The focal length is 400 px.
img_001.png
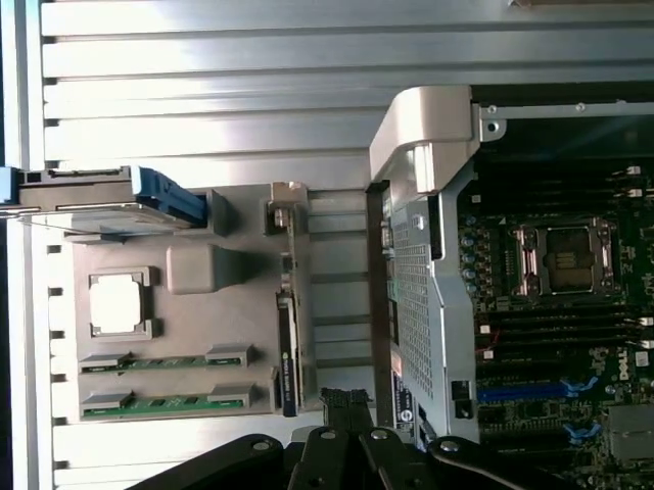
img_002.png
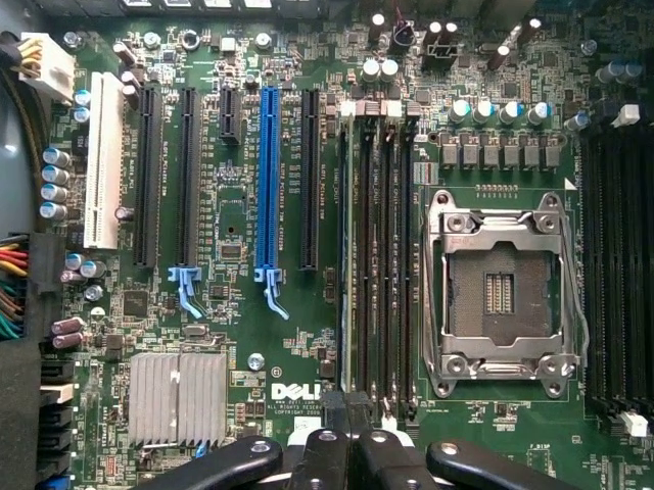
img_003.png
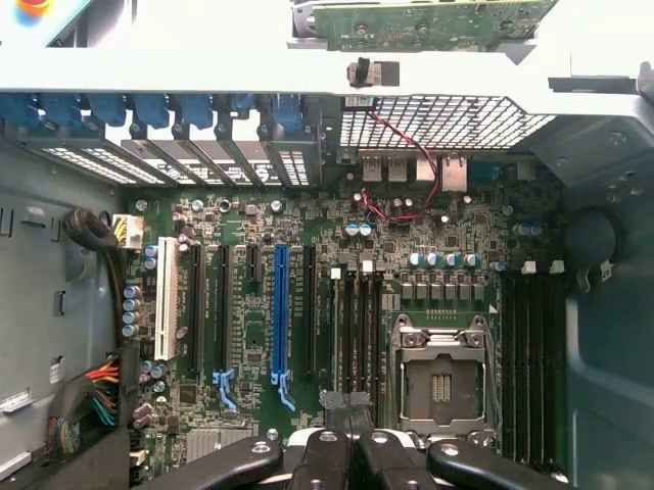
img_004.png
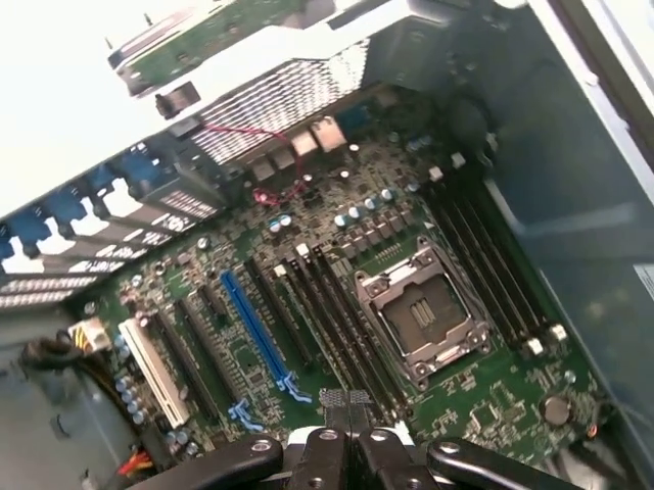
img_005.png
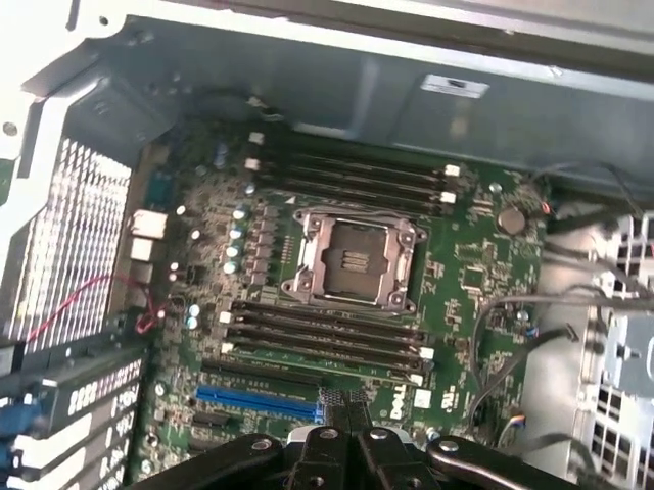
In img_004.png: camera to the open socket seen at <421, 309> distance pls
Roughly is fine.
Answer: 12 inches
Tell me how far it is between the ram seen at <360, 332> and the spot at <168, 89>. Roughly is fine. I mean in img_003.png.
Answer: 8 inches
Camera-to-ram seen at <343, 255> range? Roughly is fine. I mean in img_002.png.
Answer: 8 inches
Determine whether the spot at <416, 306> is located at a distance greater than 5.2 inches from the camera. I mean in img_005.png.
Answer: yep
